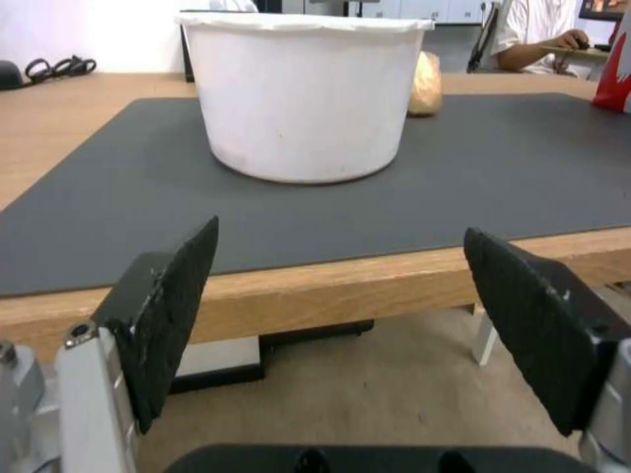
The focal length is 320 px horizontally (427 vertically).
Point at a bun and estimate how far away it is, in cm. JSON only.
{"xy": [425, 83], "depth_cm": 44.8}
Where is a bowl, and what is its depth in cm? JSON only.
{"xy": [302, 91], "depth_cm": 23.6}
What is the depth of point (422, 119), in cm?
47.3
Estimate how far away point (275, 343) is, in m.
1.210
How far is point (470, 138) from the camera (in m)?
0.413
